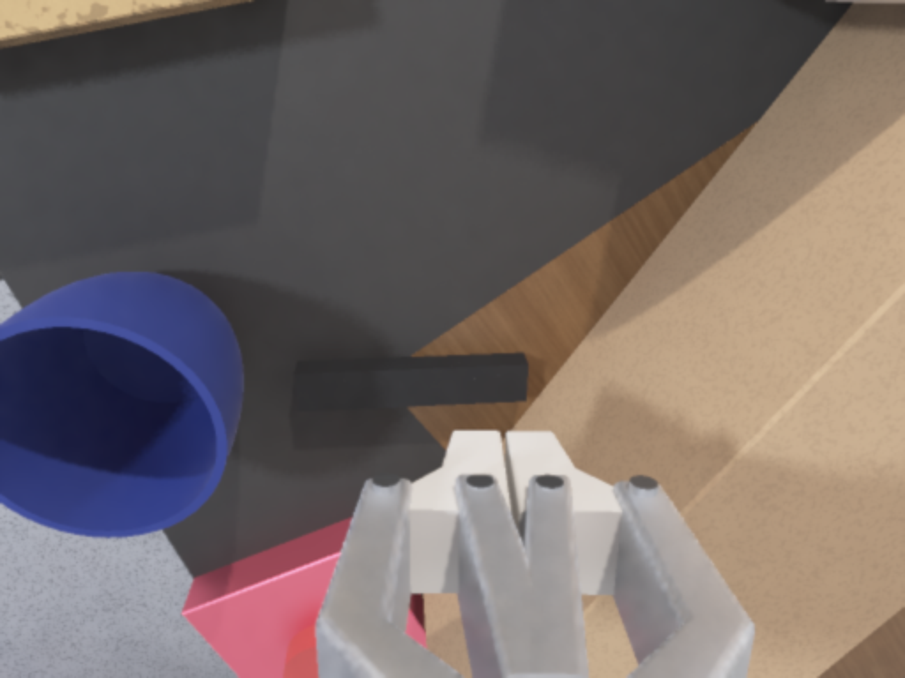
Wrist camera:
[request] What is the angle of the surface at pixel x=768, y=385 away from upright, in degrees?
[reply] 0 deg
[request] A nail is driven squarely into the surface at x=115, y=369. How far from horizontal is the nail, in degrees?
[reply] 90 deg
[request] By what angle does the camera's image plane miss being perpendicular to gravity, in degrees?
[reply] 27 deg
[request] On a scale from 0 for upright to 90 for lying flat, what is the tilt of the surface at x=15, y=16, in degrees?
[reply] 90 deg
